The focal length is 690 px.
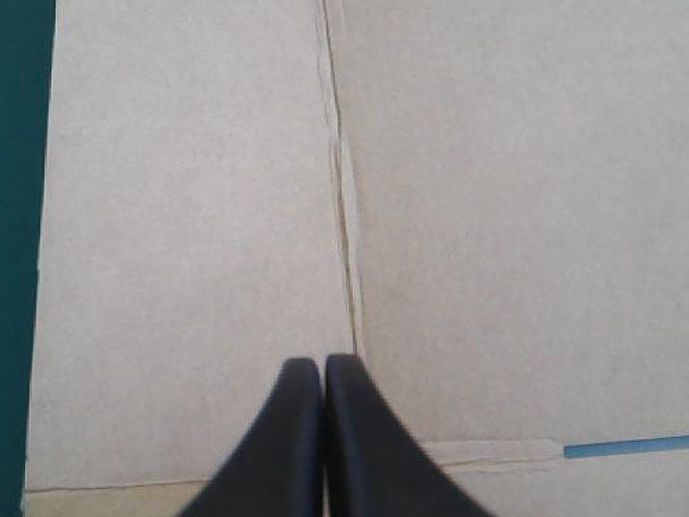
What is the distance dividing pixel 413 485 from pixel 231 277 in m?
0.181

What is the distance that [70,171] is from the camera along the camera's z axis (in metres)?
0.280

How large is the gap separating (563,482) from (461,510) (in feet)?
0.508

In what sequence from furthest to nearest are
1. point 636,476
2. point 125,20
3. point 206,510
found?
1. point 125,20
2. point 636,476
3. point 206,510

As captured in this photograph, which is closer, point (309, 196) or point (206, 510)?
point (206, 510)

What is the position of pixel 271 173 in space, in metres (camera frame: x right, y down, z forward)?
(-0.028, -0.033, 0.262)

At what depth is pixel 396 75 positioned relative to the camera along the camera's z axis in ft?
0.869

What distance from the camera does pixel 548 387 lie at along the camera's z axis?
22.2 cm

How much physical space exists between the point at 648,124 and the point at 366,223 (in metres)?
0.103

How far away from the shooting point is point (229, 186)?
0.264 meters

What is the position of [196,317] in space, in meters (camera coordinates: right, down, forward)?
(-0.054, 0.022, 0.249)

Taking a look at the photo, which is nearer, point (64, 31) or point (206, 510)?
point (206, 510)

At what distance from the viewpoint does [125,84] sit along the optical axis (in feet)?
0.945

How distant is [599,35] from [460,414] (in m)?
0.148

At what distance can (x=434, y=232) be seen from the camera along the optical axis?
24.3 cm

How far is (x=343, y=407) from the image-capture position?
9.7cm

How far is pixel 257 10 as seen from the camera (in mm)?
287

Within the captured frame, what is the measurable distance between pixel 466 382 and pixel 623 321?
53mm

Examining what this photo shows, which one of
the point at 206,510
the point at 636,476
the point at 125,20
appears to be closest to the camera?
the point at 206,510

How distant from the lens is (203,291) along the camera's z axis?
25.2 cm

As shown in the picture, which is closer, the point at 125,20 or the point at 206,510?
the point at 206,510

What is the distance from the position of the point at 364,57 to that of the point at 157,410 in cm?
15.5

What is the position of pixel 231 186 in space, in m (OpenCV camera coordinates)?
(-0.044, -0.028, 0.264)
